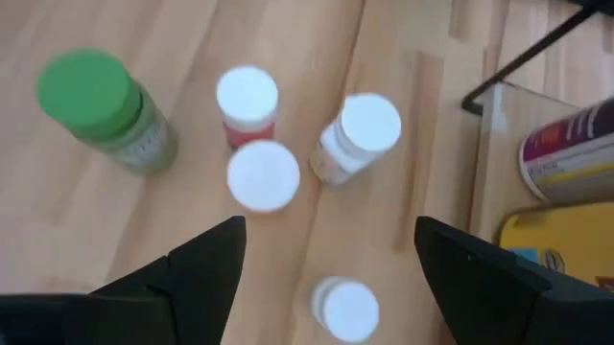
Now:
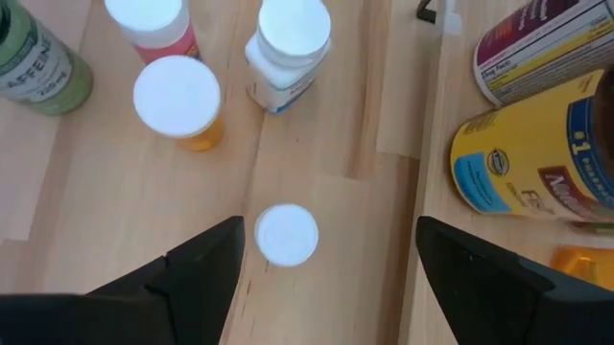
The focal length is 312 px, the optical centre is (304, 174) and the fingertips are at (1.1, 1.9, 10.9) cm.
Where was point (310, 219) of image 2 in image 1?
[372, 297]
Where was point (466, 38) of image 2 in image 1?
[511, 134]
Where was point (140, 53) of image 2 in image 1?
[232, 134]
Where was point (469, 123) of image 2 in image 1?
[518, 215]
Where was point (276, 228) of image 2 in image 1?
[342, 305]
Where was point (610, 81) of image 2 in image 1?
out of view
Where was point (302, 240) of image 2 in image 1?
[365, 318]
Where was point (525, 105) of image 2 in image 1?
[579, 213]
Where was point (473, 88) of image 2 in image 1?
[518, 178]
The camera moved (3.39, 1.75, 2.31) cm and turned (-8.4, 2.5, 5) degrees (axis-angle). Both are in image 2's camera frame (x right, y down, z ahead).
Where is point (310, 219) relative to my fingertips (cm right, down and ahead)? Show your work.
Same point in image 1: (372, 297)
Lens distortion: small
Without the rotation = (372, 297) rotated by (8.4, -2.5, -5) degrees = (363, 241)
Disparity in x = 363 - 310 = 53 px
Pixels from centre = 363 - 304 = 59 px
Depth = (focal length * move right - pixels from centre * move ahead) / disparity = (312 * 3.39 - 59 * 2.31) / 53 = (1057.68 - 136.29) / 53 = 921.39 / 53 = 17.4 cm
Right of the camera = (x - centre x) * depth / focal length = (310 - 304) * 17.4 / 312 = 0.3 cm
Down from the camera = (y - centre y) * depth / focal length = (219 - 174) * 17.4 / 312 = 2.5 cm
From the fingertips = (right, down, depth) - fingertips = (0.3, 2.5, 17.4) - (1.1, 1.9, 10.9) = (-0.8, 0.6, 6.5) cm
Would the fingertips close on that exact spot? no
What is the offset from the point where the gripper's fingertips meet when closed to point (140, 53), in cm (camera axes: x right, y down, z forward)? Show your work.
Same point in image 1: (232, 134)
Lens distortion: small
Without the rotation = (232, 134) rotated by (8.4, -2.5, -5) degrees = (210, 93)
Disparity in x = 210 - 140 = 70 px
Pixels from centre = 210 - 304 = -94 px
Depth = (focal length * move right - pixels from centre * move ahead) / disparity = (312 * 3.39 - (-94) * 2.31) / 70 = (1057.68 - (-217.14)) / 70 = 1274.82 / 70 = 18.2 cm
Right of the camera = (x - centre x) * depth / focal length = (140 - 304) * 18.2 / 312 = -9.6 cm
Down from the camera = (y - centre y) * depth / focal length = (53 - 174) * 18.2 / 312 = -7.1 cm
From the fingertips = (right, down, depth) - fingertips = (-9.6, -7.1, 18.2) - (1.1, 1.9, 10.9) = (-10.7, -9.0, 7.3) cm
Would the fingertips close on that exact spot? no
